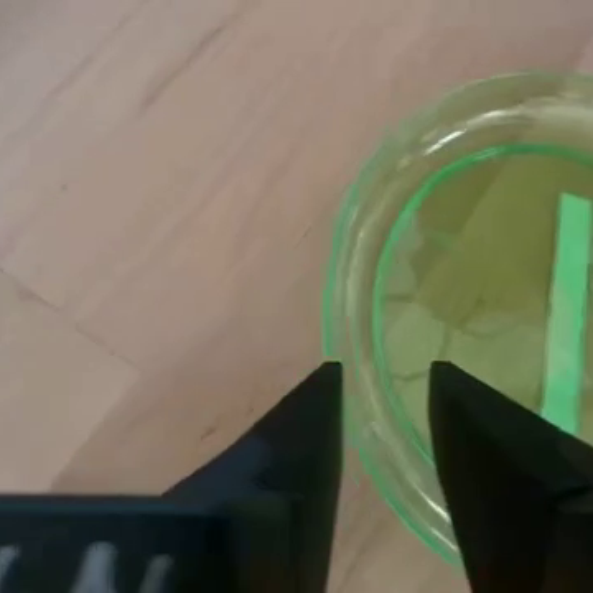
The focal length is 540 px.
- the translucent lime plate at (562, 313) lateral position vs fingertips: Right by 6.0 cm
- camera depth of the translucent lime plate at (562, 313): 16.6 cm
